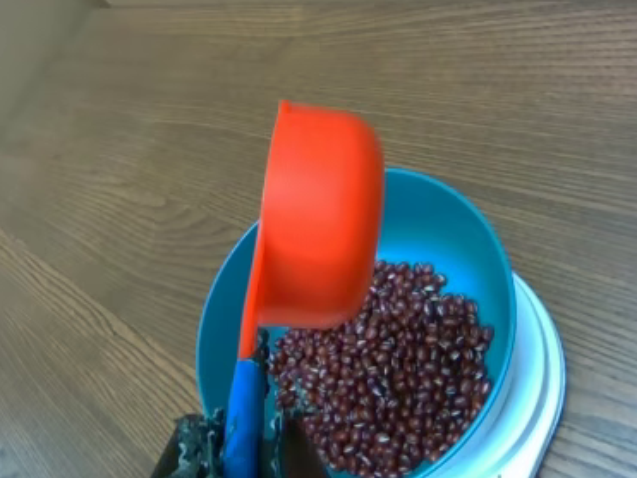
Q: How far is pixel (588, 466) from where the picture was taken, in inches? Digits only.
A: 11.3
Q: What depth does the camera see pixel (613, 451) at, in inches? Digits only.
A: 11.2
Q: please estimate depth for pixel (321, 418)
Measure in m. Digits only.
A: 0.299
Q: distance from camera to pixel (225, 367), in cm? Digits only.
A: 30.9
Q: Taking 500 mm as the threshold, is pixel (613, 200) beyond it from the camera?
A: No.
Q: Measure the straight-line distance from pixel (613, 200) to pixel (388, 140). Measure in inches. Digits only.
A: 6.5
